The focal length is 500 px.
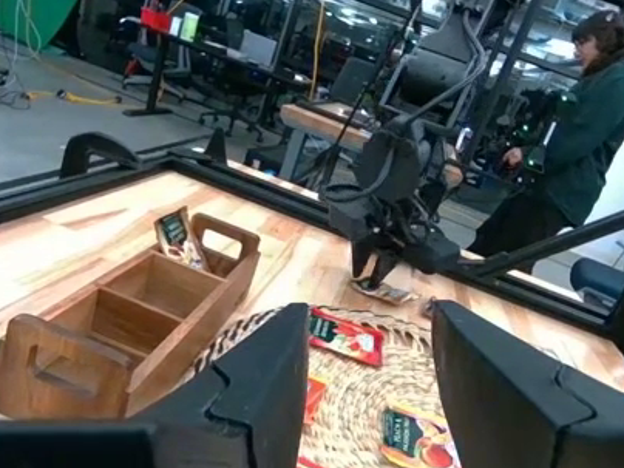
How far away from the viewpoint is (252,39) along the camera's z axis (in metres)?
3.901

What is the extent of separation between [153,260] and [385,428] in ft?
0.745

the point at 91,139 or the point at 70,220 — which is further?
the point at 91,139

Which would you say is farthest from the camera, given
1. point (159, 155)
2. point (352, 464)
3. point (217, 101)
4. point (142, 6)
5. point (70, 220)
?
point (217, 101)

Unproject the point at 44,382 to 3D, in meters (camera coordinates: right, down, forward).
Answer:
(-0.141, 0.078, 0.265)

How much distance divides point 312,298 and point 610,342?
1.606 feet

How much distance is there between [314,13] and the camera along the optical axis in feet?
12.545

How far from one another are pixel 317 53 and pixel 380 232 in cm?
348.7

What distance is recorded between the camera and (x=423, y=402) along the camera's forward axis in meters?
0.417

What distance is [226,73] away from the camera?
4.079 meters

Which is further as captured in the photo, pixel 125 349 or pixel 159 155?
pixel 159 155

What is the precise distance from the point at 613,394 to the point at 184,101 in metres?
4.832

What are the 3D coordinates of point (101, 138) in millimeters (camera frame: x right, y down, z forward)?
(-285, -129, 686)

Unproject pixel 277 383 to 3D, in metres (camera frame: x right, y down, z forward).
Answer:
(-0.005, 0.022, 0.072)

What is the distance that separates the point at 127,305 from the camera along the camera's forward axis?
345 millimetres

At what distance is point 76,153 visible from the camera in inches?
27.24

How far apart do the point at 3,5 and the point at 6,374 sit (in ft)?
14.064

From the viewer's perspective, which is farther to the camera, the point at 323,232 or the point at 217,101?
the point at 217,101

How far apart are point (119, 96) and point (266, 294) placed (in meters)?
4.531

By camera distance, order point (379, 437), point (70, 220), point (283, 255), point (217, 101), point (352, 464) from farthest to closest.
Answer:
point (217, 101)
point (283, 255)
point (70, 220)
point (379, 437)
point (352, 464)

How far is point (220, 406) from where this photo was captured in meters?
0.063

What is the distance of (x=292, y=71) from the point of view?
12.620ft

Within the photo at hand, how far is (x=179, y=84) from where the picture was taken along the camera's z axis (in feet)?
14.193
